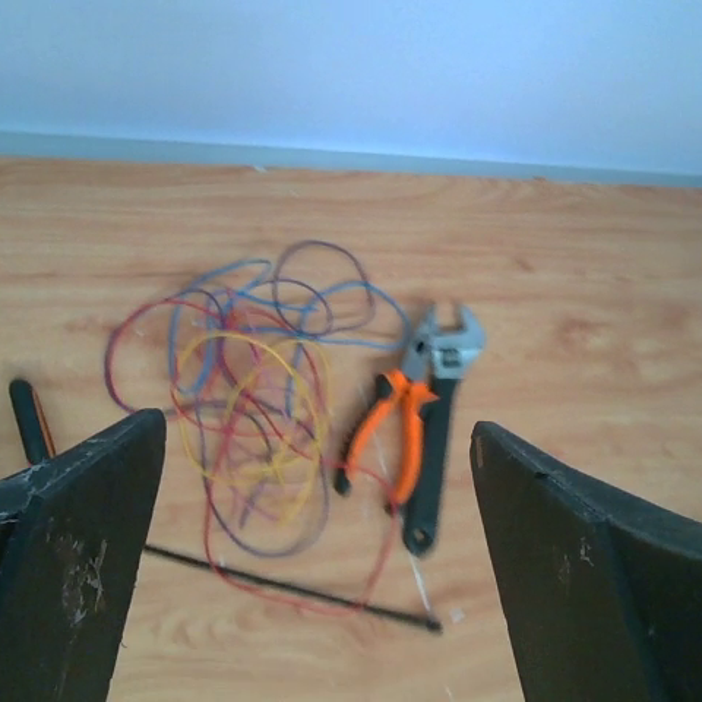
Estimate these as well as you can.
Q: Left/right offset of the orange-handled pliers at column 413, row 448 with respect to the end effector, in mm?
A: Best guess: 64 millimetres right.
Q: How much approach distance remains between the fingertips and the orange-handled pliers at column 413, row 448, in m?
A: 0.127 metres more.
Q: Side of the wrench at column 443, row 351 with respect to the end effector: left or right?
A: The wrench at column 443, row 351? right.
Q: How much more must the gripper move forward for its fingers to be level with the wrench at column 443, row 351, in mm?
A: 204 millimetres in the pointing direction.
